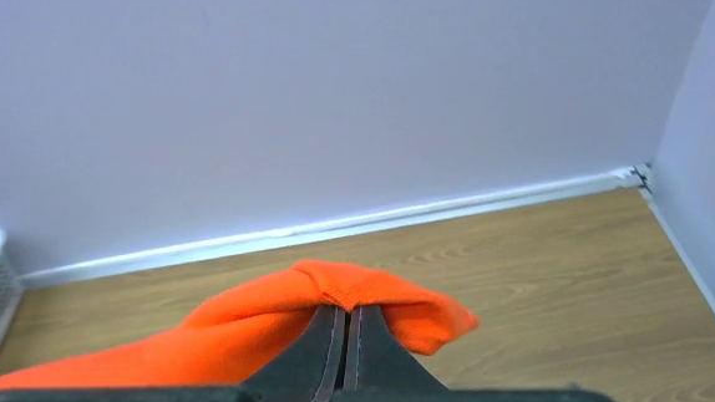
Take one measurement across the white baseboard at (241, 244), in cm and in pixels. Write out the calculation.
Real size ≈ 94.9 cm
Endpoints: (23, 282), (638, 176)
Size in pixels = √((638 - 23)² + (282 - 176)²) = 624 px
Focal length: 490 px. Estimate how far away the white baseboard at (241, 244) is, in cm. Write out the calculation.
Distance from the camera = focal length × real size / size in pixels = 490 × 94.9 / 624 = 74.5 cm
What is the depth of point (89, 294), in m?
0.726
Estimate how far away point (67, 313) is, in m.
0.709
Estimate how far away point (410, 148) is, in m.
0.653
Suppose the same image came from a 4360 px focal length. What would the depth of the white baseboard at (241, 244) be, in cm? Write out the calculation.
Distance from the camera = focal length × real size / size in pixels = 4360 × 94.9 / 624 = 663.1 cm
